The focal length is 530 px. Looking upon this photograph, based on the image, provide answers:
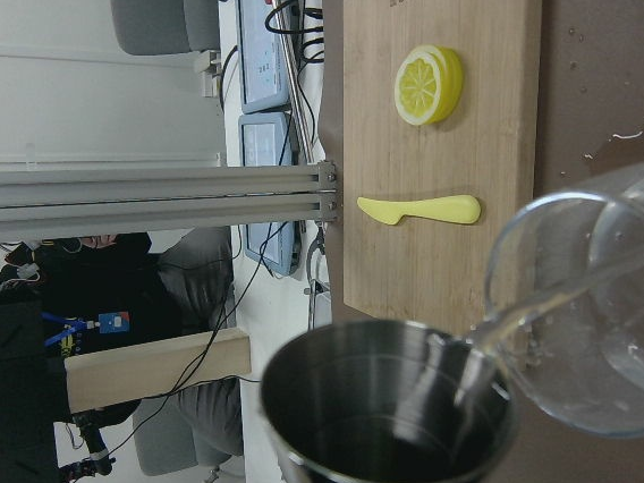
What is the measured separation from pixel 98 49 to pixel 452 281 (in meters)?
2.253

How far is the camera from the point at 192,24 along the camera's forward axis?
1.883 m

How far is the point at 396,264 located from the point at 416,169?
0.314 feet

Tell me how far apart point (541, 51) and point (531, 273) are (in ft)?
0.836

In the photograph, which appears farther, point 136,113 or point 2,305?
point 136,113

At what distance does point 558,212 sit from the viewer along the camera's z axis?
17.3 cm

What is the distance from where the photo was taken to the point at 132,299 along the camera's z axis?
1505 mm

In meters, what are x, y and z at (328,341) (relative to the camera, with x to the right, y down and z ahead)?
(0.003, 0.043, 0.224)

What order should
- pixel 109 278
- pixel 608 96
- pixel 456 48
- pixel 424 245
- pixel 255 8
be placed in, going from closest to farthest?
pixel 608 96 < pixel 456 48 < pixel 424 245 < pixel 255 8 < pixel 109 278

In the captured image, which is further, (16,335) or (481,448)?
(16,335)

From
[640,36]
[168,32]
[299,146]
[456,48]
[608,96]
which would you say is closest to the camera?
[640,36]

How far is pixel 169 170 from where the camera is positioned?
0.533 metres

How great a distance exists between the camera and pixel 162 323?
1530 mm

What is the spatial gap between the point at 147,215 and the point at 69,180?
0.252ft

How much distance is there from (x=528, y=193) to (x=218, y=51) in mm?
1728

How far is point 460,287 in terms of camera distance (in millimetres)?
438

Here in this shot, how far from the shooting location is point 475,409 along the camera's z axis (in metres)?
0.203

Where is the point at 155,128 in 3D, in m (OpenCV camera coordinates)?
(-0.747, -0.508, 2.375)

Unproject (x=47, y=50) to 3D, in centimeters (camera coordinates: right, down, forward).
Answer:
(-112.4, -78.2, 215.3)

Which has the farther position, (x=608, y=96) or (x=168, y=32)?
(x=168, y=32)

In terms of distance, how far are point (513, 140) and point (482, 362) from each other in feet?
0.742

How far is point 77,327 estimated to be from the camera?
58.73 inches

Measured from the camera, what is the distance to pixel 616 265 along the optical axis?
18.5cm
